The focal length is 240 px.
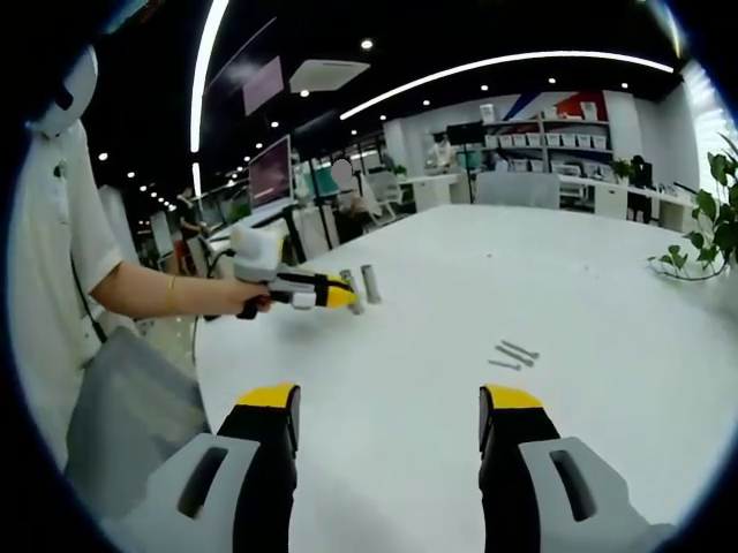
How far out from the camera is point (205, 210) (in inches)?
160.24

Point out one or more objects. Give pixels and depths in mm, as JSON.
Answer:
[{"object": "cotter pins", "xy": [513, 354], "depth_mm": 244}]

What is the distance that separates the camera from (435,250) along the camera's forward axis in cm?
60.0

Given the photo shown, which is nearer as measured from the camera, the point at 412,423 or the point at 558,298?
the point at 412,423

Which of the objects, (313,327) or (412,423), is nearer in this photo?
(412,423)

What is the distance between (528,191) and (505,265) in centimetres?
70.5

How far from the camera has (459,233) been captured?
69.6 centimetres

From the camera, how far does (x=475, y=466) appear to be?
0.14m

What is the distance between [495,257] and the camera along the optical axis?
492 millimetres

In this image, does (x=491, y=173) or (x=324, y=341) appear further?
(x=491, y=173)

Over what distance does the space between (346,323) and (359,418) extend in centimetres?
18.1

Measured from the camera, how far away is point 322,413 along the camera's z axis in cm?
22.6

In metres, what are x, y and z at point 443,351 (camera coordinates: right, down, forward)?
(0.075, 0.085, 0.279)

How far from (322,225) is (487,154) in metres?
4.45

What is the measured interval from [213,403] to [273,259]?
0.22 meters

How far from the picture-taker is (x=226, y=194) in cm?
432.2

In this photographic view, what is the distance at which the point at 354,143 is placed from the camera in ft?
17.71

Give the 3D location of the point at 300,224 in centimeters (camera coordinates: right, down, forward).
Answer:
(-73.6, -52.0, 209.8)
